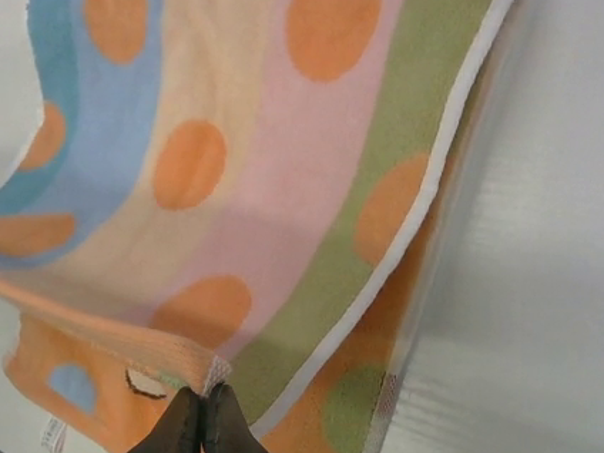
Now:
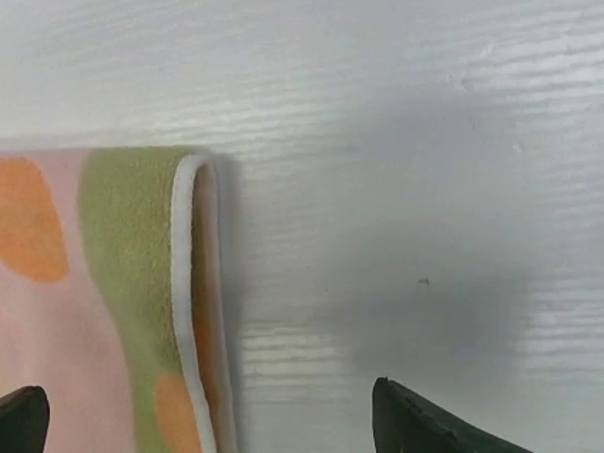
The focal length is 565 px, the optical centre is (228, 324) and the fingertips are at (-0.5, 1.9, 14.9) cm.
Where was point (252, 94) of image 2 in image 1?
out of view
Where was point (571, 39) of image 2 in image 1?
out of view
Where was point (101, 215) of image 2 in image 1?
[425, 4]
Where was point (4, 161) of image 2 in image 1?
out of view
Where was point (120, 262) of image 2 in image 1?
[423, 44]
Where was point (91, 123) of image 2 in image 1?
out of view
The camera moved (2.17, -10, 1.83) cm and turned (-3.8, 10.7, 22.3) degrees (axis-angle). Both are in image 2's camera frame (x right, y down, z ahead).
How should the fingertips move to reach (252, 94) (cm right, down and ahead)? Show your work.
In image 1: out of view, so can't triangulate
Depth ≈ 16.5 cm
Right of the camera = (x - centre x) · depth / focal length = (252 - 228) · 16.5 / 565 = 0.7 cm
Down from the camera = (y - centre y) · depth / focal length = (94 - 324) · 16.5 / 565 = -6.7 cm
Offset = (right, down, depth) - fingertips = (0.7, -6.7, 16.5) - (-0.5, 1.9, 14.9) = (1.2, -8.6, 1.6) cm
Between the fingers? no
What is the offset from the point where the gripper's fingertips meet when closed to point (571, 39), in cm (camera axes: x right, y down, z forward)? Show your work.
In image 1: out of view, so can't triangulate
Depth ≈ 13.5 cm
Right of the camera = (x - centre x) · depth / focal length = (571 - 228) · 13.5 / 565 = 8.2 cm
Down from the camera = (y - centre y) · depth / focal length = (39 - 324) · 13.5 / 565 = -6.8 cm
Offset = (right, down, depth) - fingertips = (8.2, -6.8, 13.5) - (-0.5, 1.9, 14.9) = (8.7, -8.7, -1.4) cm
Between the fingers? no
